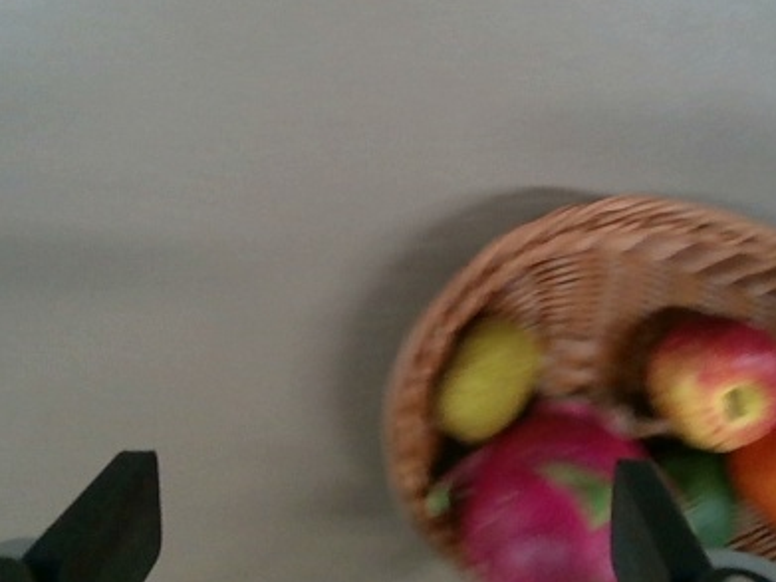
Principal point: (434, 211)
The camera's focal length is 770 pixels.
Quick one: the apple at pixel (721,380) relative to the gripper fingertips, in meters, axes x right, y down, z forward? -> (0.159, 0.026, 0.235)
